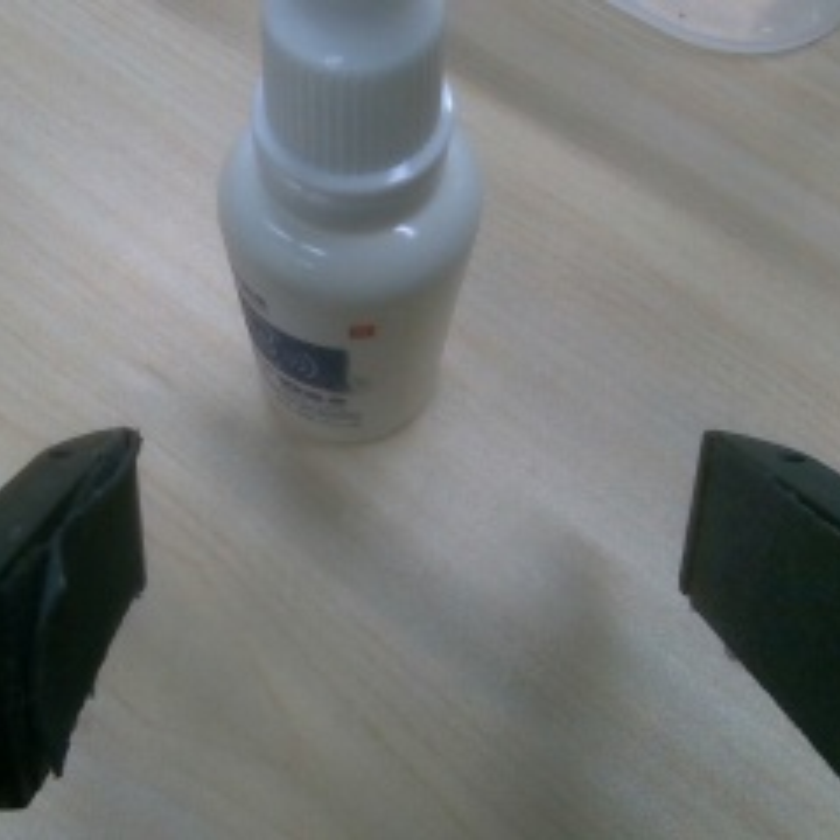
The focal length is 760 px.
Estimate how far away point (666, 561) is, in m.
0.120
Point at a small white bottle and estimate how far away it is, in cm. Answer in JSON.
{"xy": [351, 187], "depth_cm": 7.1}
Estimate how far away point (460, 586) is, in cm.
11.9
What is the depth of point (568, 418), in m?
0.128
